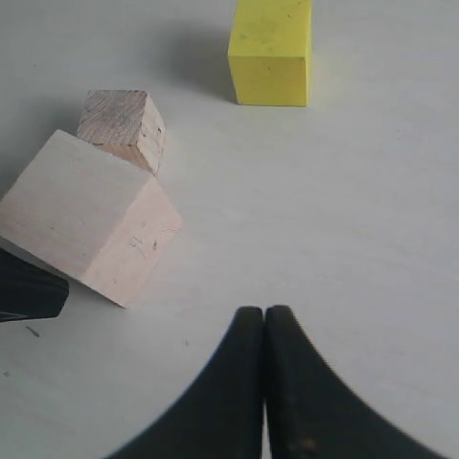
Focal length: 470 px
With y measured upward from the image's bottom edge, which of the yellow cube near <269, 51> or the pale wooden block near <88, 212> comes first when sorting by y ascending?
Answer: The pale wooden block
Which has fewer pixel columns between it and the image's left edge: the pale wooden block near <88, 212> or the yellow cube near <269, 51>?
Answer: The pale wooden block
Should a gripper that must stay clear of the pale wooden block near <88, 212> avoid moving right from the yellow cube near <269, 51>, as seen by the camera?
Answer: No
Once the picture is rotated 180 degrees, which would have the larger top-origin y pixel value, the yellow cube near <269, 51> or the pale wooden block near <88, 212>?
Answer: The yellow cube
